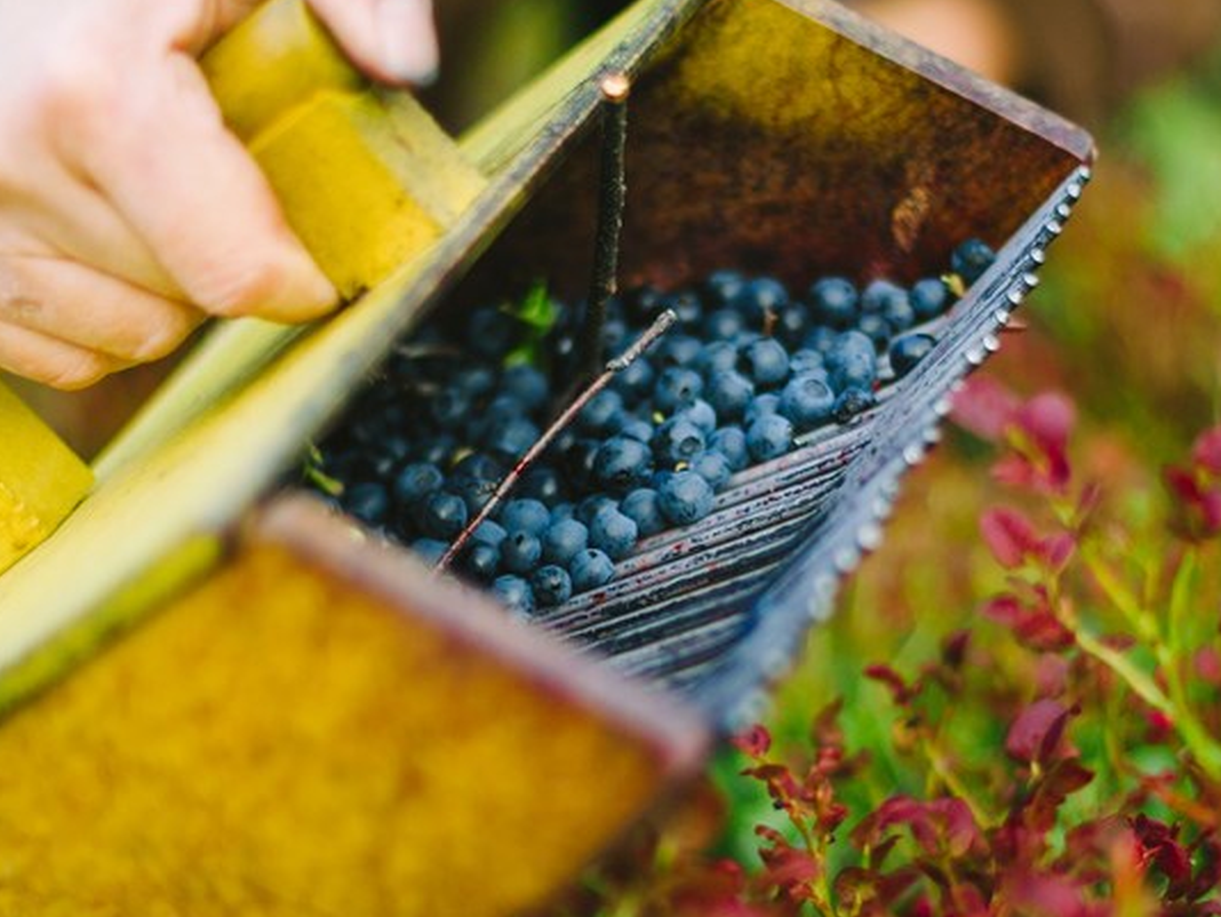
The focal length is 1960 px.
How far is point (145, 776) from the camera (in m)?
0.292
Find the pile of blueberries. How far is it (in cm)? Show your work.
Position in the image: (629, 424)
Opposite edges: (341, 506), (986, 273)
Size in the image = √((986 − 341)² + (506 − 273)²) = 686 px
Real size ≈ 14.0 cm
Distance from the camera = focal length × real size ÷ size in the image = 1960 × 14.0 ÷ 686 = 40.0 cm
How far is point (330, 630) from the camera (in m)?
0.269
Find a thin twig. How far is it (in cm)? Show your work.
Position in the image: (607, 225)
Opposite edges: (588, 383), (623, 72)
Size in the image = √((623 − 588)² + (383 − 72)²) = 313 px
Real size ≈ 6.3 cm
Distance from the camera = focal length × real size ÷ size in the image = 1960 × 6.3 ÷ 313 = 39.5 cm
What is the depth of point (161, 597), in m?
0.273
